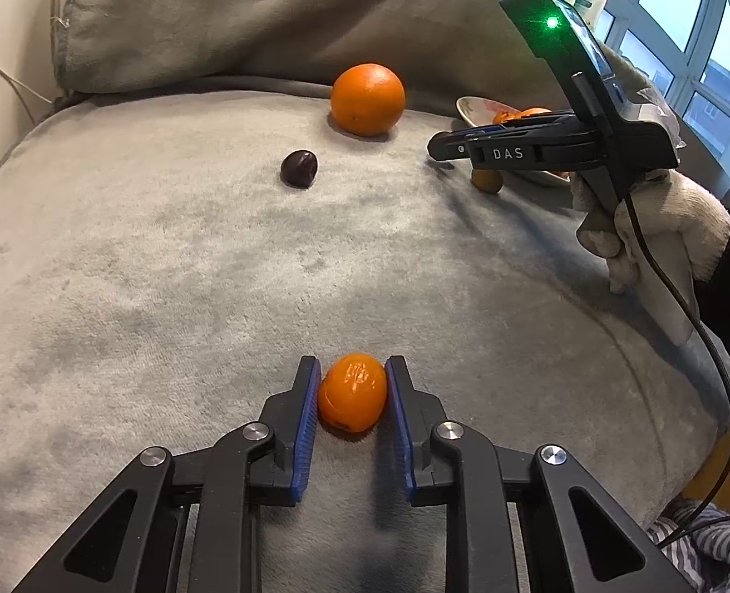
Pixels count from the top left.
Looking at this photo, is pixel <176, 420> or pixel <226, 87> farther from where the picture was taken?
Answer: pixel <226, 87>
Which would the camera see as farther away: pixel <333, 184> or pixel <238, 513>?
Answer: pixel <333, 184>
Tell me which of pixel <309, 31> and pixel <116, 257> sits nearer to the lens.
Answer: pixel <116, 257>
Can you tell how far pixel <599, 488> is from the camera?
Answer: about 5.2 cm
